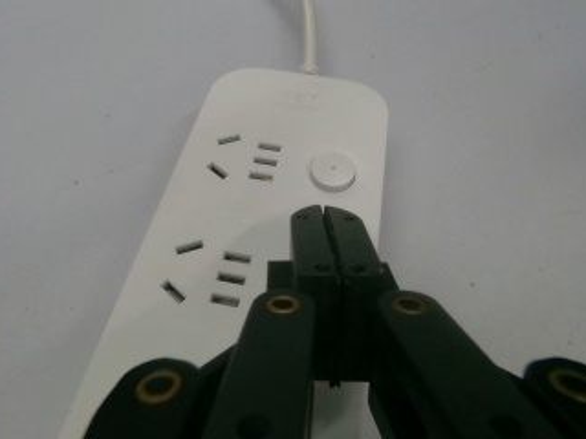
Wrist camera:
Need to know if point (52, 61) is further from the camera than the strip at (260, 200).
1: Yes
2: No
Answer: 1: Yes
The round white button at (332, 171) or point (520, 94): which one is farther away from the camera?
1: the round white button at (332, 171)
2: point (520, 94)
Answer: 2: point (520, 94)
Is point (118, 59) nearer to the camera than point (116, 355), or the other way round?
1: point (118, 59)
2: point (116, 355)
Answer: 2: point (116, 355)
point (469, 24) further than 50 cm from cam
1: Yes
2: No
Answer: 2: No
